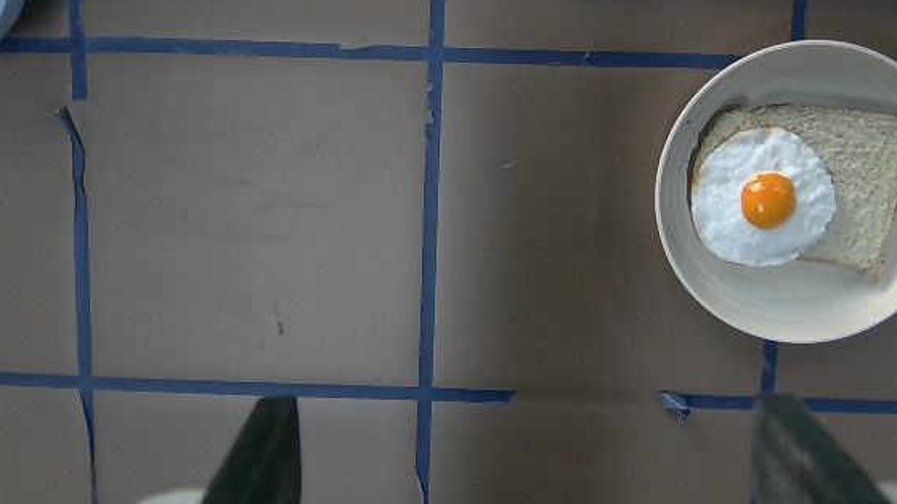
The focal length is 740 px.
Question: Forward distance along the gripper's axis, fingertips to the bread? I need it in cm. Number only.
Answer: 32.7

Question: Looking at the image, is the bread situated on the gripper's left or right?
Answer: right

